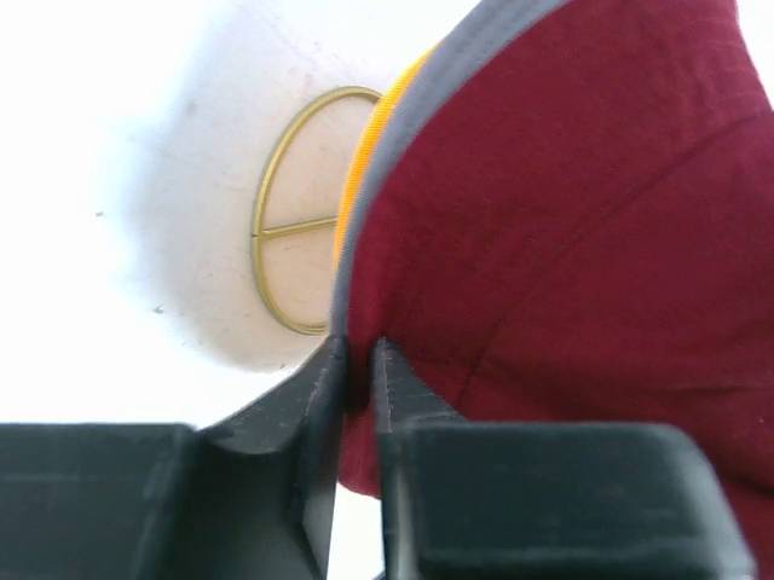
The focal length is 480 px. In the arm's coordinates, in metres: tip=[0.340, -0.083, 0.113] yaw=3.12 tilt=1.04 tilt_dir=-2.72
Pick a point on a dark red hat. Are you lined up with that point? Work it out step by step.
Dark red hat: pixel (565, 248)
Where the gripper would land if lowered vertically: (360, 347)
Offset right in the picture: about 0.053 m
Offset up in the picture: about 0.025 m
Picture right, in the arm's axes = (cos(yaw), sin(yaw)) = (cos(3.12), sin(3.12)) = (-1.000, 0.022)
Picture up, in the arm's axes = (-sin(yaw), cos(yaw)) = (-0.022, -1.000)
Move = offset right * picture right + offset up * picture up = 0.053 * (-1.000, 0.022) + 0.025 * (-0.022, -1.000) = (-0.054, -0.024) m
New position = tip + move = (0.340, -0.083) + (-0.054, -0.024) = (0.286, -0.107) m
Distance to move = sqrt((-0.054)^2 + (-0.024)^2) = 0.059 m
Lined up (within 0.02 m)? 0.059 >= 0.02, so no
